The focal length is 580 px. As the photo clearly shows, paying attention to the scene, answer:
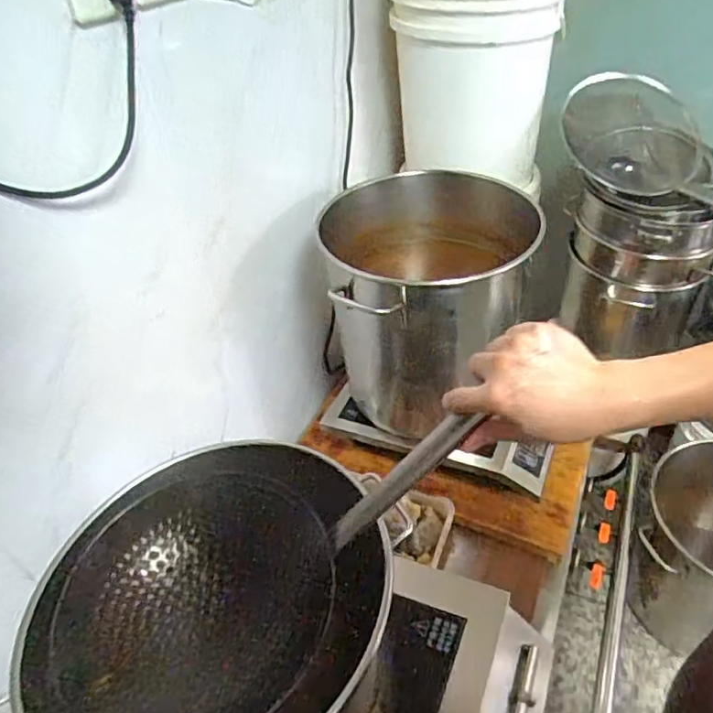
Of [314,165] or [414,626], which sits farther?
[314,165]

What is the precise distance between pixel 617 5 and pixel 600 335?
71.0 centimetres

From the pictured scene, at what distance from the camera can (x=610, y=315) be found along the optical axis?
3.969ft

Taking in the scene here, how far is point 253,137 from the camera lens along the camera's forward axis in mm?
1188

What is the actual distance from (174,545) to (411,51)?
3.151 feet

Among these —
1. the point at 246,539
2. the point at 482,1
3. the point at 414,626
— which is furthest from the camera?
the point at 482,1

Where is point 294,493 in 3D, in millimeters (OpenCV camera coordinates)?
(-55, 132, 572)

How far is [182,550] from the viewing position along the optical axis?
0.546 m

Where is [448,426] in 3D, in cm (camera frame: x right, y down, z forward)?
(7.5, 5.3, 44.0)

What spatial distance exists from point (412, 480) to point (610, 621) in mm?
931

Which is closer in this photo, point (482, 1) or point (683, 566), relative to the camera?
point (482, 1)

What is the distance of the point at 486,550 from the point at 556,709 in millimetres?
427

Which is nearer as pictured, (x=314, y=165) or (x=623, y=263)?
(x=623, y=263)

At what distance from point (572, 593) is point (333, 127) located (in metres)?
1.213

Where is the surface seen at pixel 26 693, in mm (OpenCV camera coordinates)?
(-234, 244, 457)

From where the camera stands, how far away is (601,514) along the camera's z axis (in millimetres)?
1155

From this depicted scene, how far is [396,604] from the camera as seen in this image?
73.7 cm

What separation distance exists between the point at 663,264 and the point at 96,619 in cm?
107.1

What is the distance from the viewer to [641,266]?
1089 mm

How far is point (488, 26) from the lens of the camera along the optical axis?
97.3 cm

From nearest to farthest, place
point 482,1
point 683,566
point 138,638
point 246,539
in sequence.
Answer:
point 138,638
point 246,539
point 482,1
point 683,566

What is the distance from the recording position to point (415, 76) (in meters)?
1.151

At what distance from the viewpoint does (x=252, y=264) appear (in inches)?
43.77
